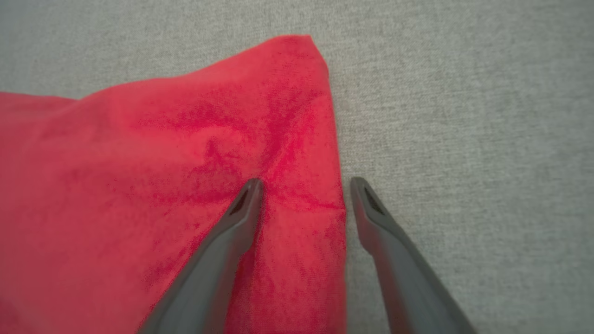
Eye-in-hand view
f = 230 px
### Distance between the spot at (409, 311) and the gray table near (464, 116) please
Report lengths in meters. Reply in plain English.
Best guess: 0.086 meters.

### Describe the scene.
A piece of red cloth with soft folds lies on a grey, finely textured surface. Two dark gripper fingers reach in from the bottom, one over the cloth and the other just beyond its right edge. Plain grey surface fills the right side and the top of the view.

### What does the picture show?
Two dark gripper fingers are positioned around the edge of a red cloth on a grey surface.

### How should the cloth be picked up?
Pinch it gently by its edge and lift slowly so that it doesn't slip or bunch up.

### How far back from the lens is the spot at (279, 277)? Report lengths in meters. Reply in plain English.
It's about 0.096 meters away.

